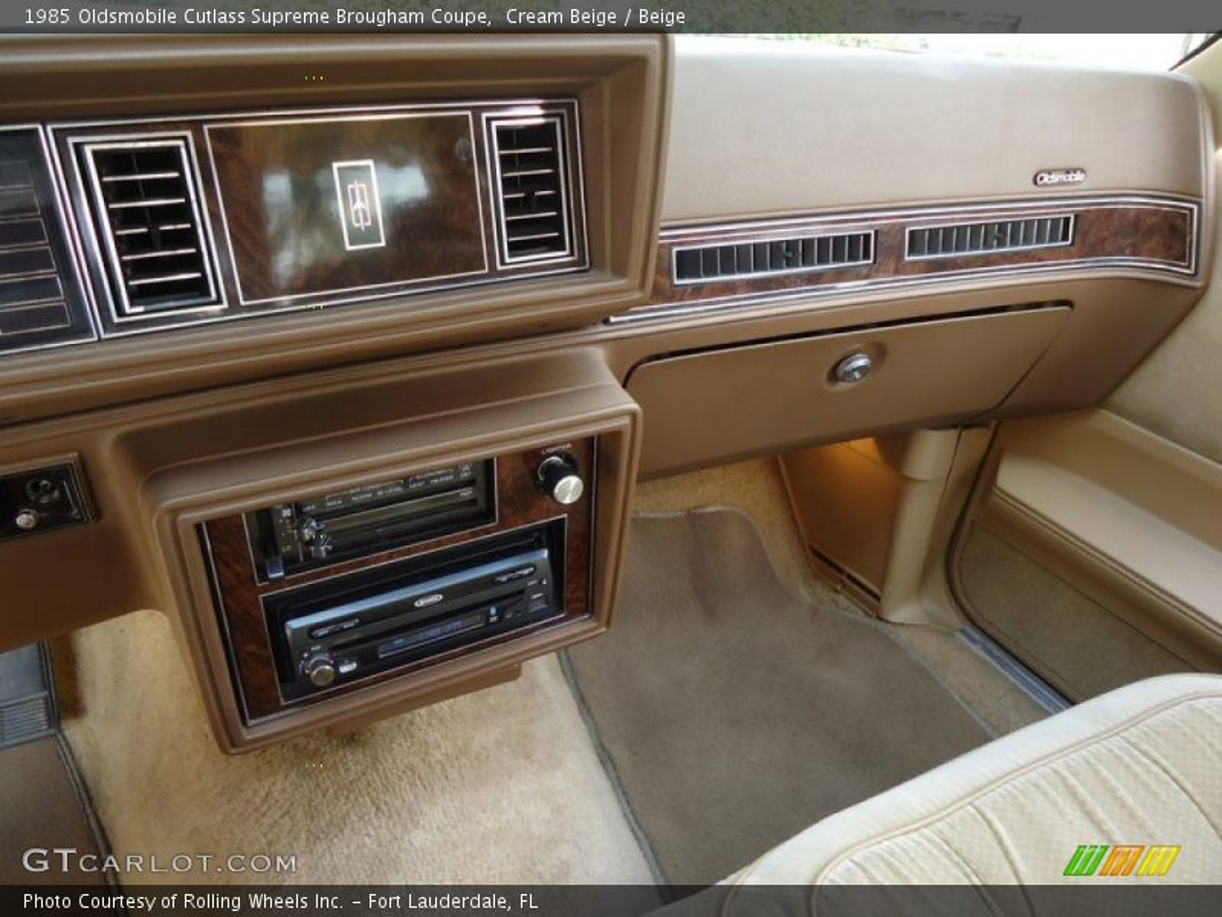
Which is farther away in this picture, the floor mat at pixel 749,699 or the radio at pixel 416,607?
the floor mat
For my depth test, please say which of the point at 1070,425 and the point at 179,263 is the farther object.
the point at 1070,425
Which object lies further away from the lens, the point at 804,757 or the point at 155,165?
the point at 804,757
